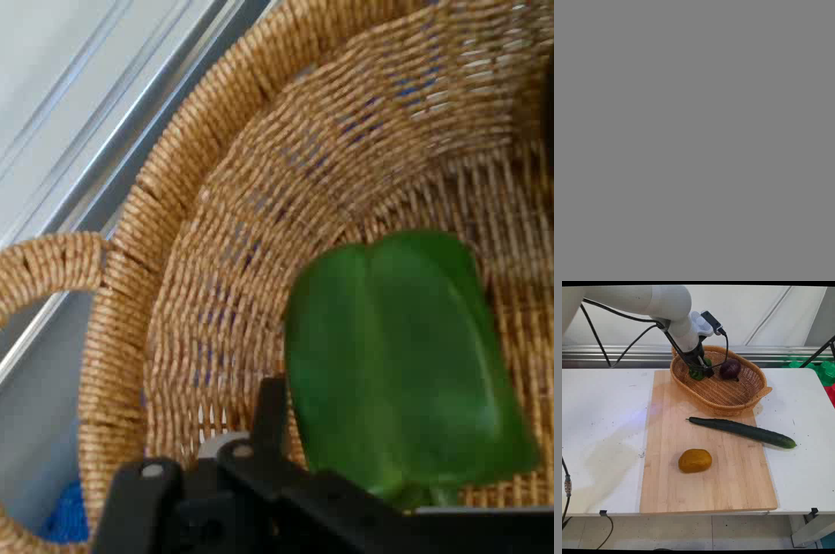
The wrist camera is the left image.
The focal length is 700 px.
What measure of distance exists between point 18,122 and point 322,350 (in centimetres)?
24.8

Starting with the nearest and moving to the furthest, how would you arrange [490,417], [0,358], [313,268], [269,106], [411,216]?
[490,417] < [313,268] < [269,106] < [411,216] < [0,358]

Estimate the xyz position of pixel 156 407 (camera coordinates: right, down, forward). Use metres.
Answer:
(-0.039, 0.042, 0.228)

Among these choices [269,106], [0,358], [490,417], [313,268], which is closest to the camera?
[490,417]

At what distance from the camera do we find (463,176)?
0.251 m

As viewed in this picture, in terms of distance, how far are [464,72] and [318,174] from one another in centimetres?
6.1

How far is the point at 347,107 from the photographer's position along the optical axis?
240mm

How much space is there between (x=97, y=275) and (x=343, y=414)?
84 millimetres

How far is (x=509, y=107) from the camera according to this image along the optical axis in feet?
0.788

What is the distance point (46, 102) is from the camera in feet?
1.203

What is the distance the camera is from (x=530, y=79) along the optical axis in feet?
0.754

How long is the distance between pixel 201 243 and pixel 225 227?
1.1cm

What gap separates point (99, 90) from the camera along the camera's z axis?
0.359 meters

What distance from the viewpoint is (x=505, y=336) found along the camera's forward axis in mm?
236

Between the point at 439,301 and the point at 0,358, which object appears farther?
the point at 0,358

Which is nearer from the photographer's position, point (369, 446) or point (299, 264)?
point (369, 446)

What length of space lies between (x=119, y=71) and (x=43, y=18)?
51 mm

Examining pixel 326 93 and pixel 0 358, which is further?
pixel 0 358

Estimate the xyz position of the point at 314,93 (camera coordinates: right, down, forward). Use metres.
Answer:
(0.013, -0.061, 0.232)

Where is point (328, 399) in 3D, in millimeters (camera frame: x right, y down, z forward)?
(14, 34, 190)

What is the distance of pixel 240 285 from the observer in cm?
25.6

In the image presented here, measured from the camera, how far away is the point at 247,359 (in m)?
0.259

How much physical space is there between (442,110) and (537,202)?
0.046 m
